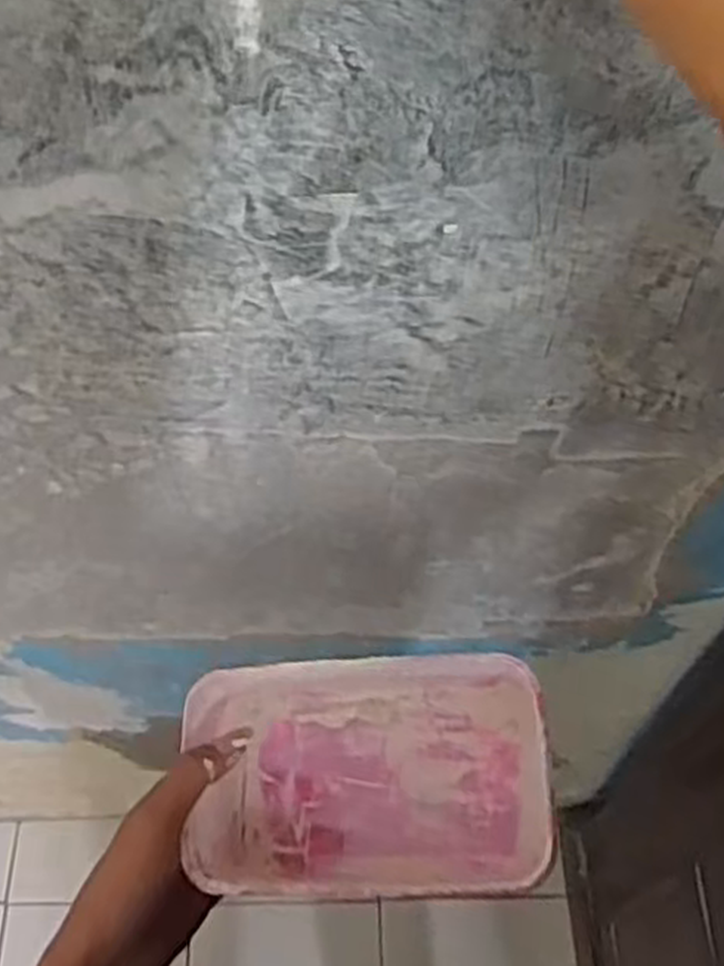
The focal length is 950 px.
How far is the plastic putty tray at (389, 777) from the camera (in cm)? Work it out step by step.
Opposite edges: (183, 827), (554, 817)
Actual size ~ 19.7 cm
Size in the image = sqrt((554 - 183)**2 + (827 - 817)**2) = 371 px
Distance from the camera = focal length * actual size / size in the image = 950 * 19.7 / 371 = 50.4 cm
